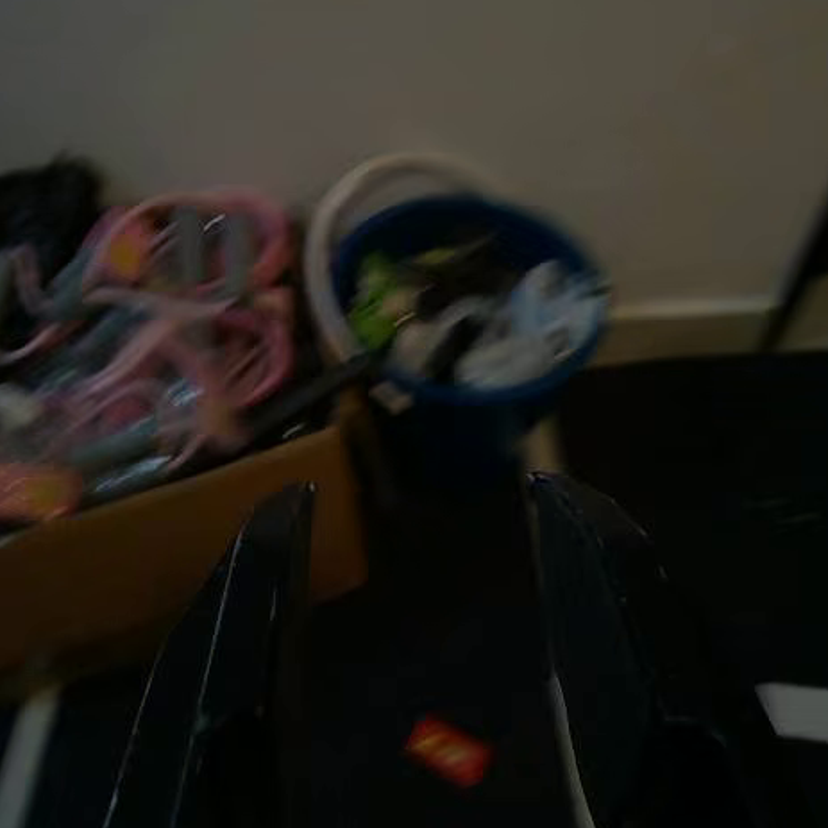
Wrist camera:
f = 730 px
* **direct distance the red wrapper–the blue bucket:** 44.5 cm.
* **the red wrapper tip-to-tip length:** 8.4 cm.
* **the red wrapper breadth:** 4.9 cm.
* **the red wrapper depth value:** 77.3 cm.
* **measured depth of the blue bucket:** 77.8 cm.
